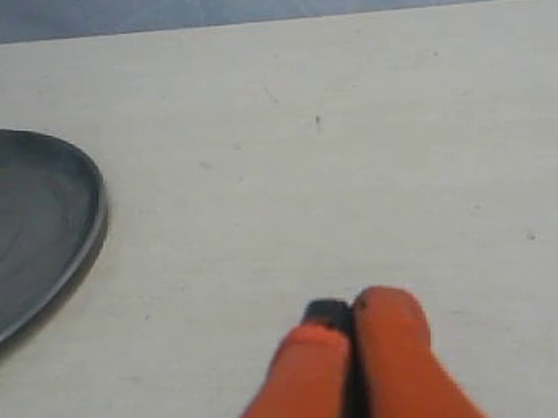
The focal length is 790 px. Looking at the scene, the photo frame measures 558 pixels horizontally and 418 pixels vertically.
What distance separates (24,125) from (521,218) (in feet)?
1.200

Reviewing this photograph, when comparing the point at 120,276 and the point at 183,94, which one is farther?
the point at 183,94

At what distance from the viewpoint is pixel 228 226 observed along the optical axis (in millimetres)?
448

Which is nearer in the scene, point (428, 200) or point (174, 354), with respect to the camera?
point (174, 354)

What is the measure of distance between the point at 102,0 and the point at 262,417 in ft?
2.432

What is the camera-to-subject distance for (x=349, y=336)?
0.340 ft

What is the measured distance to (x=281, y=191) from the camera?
466 mm

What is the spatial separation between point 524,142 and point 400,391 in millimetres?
400

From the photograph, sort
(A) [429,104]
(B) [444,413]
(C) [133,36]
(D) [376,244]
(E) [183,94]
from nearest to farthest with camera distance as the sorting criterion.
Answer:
(B) [444,413]
(D) [376,244]
(A) [429,104]
(E) [183,94]
(C) [133,36]

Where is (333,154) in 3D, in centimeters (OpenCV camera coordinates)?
(3.3, -3.4, 49.0)

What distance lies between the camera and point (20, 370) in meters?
0.390

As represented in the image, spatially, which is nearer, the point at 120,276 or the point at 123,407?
the point at 123,407

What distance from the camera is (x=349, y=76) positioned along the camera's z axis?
568 millimetres

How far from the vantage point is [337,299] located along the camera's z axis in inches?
14.96

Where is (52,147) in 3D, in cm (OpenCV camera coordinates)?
(-14.4, -4.0, 52.2)

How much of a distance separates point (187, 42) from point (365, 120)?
0.709 feet

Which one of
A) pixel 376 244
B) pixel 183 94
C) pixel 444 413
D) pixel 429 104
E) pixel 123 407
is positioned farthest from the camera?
pixel 183 94

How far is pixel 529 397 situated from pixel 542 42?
321mm

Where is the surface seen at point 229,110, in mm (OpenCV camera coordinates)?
(-34, -69, 559)

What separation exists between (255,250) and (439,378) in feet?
1.100

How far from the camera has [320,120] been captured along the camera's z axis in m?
0.525

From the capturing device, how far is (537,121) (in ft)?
1.564

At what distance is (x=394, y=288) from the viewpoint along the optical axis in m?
0.381
